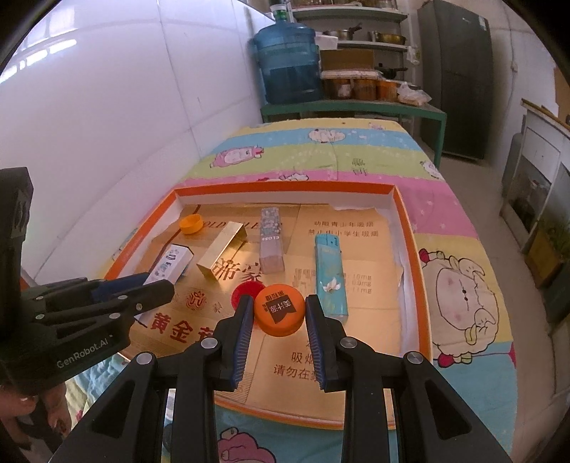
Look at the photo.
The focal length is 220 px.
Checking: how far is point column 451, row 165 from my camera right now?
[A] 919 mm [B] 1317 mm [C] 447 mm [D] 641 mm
[B]
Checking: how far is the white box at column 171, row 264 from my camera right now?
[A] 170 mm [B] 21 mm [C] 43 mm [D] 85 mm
[A]
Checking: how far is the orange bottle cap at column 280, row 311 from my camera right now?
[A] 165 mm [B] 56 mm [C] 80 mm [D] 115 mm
[D]
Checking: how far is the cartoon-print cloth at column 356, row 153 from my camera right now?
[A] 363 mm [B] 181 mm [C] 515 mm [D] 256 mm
[A]
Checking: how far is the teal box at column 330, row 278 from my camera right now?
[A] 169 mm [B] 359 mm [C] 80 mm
[A]
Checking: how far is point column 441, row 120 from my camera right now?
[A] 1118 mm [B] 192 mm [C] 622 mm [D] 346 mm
[C]
